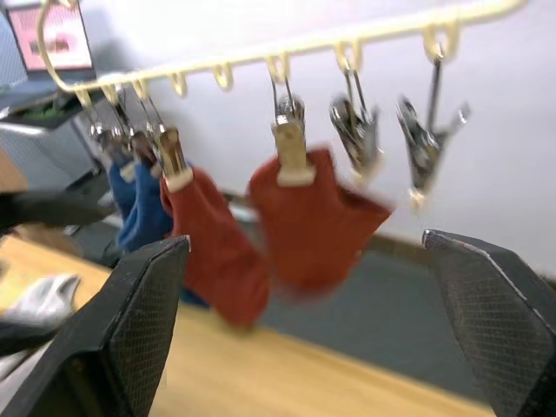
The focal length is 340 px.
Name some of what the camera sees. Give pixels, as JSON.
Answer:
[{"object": "red socks", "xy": [313, 221]}]

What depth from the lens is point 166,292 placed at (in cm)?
8.4

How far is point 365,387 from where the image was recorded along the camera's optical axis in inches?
12.15

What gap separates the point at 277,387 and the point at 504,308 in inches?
11.43

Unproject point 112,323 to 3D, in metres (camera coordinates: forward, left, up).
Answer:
(0.060, 0.030, -0.021)

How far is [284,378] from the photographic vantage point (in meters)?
0.320

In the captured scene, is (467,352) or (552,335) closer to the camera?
(552,335)

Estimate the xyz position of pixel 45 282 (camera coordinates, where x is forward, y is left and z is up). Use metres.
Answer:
(0.416, 0.289, -0.094)

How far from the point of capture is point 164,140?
0.861 feet

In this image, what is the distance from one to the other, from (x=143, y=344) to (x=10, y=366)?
1.257ft

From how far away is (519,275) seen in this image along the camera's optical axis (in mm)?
69

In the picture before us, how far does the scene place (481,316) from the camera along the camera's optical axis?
0.077m

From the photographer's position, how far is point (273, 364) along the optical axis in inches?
13.06

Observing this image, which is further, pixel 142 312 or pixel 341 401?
pixel 341 401

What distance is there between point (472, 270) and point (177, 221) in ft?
0.831

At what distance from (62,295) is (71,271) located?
0.157 feet

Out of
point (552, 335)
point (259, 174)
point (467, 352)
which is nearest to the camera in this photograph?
point (552, 335)

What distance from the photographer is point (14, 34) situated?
3.881 feet
